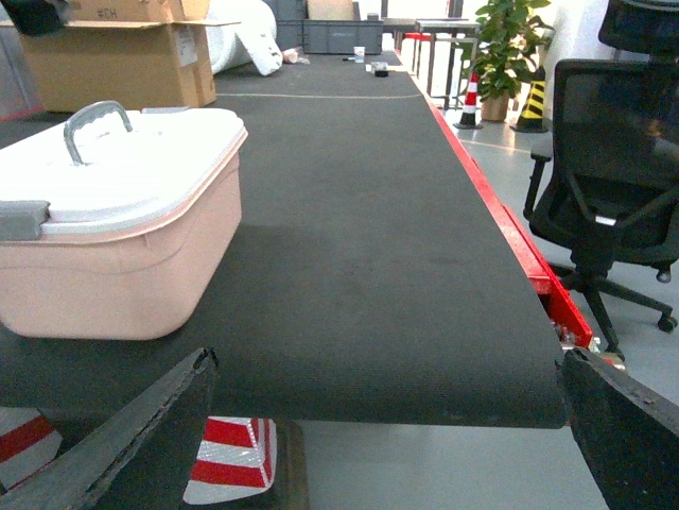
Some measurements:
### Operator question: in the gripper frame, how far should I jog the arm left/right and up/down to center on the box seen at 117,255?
20.0cm left, 9.8cm down.

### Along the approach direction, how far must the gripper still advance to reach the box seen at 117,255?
23.1cm.

